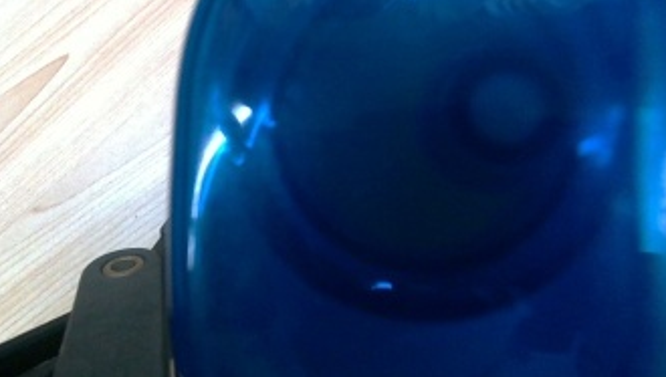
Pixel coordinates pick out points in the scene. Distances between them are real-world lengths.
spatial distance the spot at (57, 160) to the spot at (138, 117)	4.3 cm
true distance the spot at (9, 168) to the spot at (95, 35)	7.5 cm
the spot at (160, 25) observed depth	20.3 cm
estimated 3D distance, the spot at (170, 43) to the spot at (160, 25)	1.1 cm
